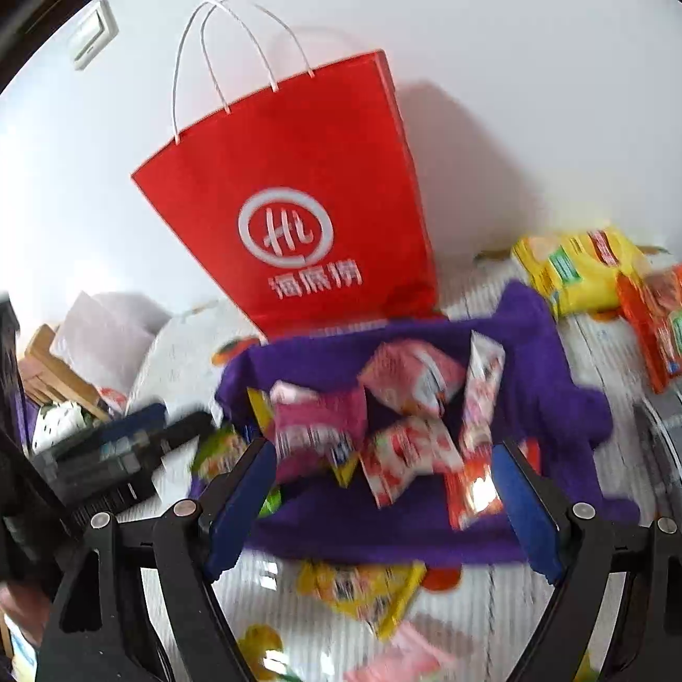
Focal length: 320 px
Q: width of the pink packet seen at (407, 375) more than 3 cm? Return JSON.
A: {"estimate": true}
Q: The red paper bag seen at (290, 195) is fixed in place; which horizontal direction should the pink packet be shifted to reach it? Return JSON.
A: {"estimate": "left"}
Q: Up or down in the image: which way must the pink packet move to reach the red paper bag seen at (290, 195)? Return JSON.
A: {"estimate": "up"}
